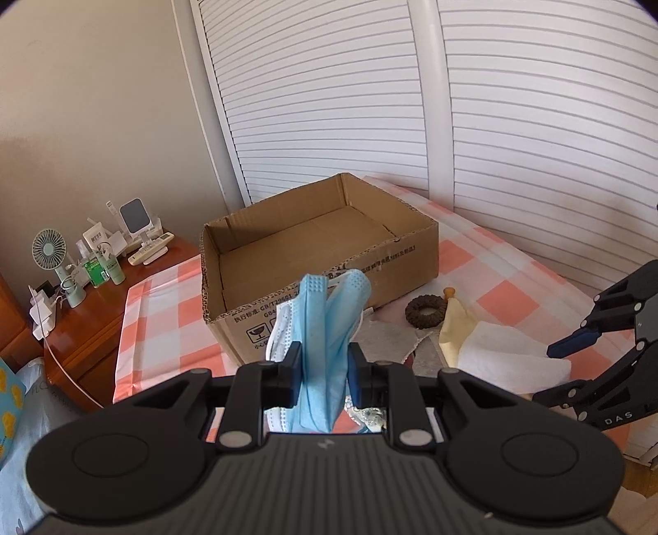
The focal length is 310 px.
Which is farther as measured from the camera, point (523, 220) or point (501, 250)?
point (523, 220)

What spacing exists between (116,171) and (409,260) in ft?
3.000

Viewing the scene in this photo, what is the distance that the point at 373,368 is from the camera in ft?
0.353

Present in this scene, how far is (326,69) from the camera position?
560 mm

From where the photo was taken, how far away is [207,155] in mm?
972

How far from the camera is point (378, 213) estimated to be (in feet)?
1.451

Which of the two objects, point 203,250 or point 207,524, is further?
point 203,250

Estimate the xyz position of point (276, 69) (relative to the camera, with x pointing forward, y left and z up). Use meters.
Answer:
(0.643, 0.122, 0.525)

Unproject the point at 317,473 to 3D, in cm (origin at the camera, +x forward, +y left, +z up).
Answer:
(5.1, 0.1, -3.8)

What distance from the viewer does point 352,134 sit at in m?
0.629

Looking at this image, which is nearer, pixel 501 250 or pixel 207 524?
pixel 207 524

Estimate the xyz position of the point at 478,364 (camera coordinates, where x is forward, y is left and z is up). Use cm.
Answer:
(21.5, -12.2, -7.0)

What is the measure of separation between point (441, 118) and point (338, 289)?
42.3 centimetres

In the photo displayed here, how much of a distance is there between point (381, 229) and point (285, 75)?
510mm

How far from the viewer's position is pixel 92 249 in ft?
1.829

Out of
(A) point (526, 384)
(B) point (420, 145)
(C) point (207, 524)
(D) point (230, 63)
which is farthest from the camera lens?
(D) point (230, 63)

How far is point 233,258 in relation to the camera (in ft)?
1.530

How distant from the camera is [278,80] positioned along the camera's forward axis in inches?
26.08

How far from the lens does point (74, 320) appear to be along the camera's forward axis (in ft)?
1.788

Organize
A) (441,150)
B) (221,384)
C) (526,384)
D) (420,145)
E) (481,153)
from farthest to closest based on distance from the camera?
(420,145)
(441,150)
(481,153)
(526,384)
(221,384)

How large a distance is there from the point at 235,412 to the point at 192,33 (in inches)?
45.27

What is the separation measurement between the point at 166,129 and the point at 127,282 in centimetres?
53.9

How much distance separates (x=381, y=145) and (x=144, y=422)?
2.097 ft
